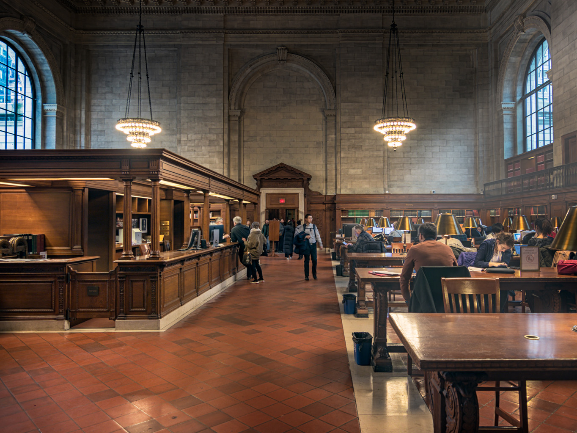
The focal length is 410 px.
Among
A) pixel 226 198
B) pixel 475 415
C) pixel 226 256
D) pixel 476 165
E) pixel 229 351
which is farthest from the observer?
pixel 476 165

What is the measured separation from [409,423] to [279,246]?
1434cm

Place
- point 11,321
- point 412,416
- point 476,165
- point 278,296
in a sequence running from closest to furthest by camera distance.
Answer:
1. point 412,416
2. point 11,321
3. point 278,296
4. point 476,165

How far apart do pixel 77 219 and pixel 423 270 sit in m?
5.84

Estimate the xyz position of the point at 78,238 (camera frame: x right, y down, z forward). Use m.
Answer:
(-3.50, 0.35, 7.00)

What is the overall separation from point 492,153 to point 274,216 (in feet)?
30.1

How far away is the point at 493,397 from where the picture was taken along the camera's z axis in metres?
3.24

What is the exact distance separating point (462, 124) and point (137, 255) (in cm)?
1462

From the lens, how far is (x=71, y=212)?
6961 millimetres

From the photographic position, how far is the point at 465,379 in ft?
5.86

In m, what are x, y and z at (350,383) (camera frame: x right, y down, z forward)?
(0.54, 1.43, 3.61)

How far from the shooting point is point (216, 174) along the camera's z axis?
344 inches

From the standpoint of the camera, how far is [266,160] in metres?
17.5

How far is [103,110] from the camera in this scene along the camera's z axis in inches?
679

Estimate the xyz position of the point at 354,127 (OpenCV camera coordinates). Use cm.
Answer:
(274, -369, 1693)

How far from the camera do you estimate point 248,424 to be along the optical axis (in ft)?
9.56

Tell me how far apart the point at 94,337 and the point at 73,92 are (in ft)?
48.5

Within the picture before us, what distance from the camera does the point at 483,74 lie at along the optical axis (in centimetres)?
1657

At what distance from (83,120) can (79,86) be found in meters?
1.37

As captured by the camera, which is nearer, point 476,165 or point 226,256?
point 226,256

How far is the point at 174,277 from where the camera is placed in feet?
19.8

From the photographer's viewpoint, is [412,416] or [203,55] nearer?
[412,416]
